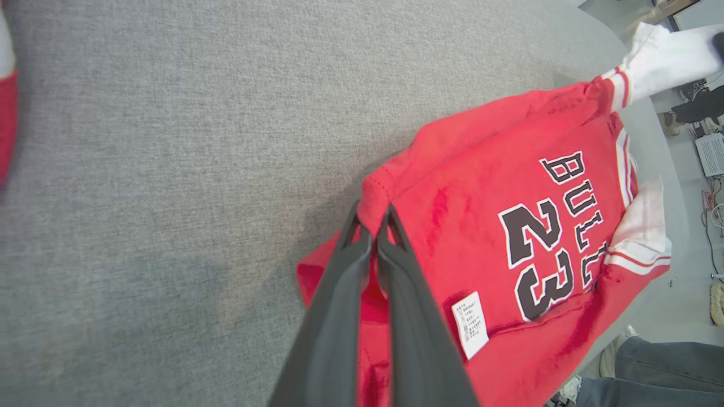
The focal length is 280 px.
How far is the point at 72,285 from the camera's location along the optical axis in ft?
0.32

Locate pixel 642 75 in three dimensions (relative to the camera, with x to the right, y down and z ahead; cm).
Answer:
(26.0, -11.1, 23.9)

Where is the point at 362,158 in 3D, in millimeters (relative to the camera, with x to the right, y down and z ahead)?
(1, -21, 160)

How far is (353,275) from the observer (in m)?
0.07

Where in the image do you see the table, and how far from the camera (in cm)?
(141, 294), 10.5 cm

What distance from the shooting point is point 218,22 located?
13.8cm

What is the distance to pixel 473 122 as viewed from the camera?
19.1 centimetres

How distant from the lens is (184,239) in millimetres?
115

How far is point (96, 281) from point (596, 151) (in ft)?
1.34

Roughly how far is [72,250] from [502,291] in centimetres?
23.1

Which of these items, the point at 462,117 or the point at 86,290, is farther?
the point at 462,117

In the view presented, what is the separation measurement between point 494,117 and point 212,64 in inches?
7.26

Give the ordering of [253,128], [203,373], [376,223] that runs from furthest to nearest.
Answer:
[253,128], [203,373], [376,223]

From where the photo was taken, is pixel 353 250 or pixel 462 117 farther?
pixel 462 117

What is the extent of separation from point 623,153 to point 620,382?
582mm

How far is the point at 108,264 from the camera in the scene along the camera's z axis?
0.335 feet

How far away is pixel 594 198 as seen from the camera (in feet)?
0.88

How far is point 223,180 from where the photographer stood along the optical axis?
0.12 metres
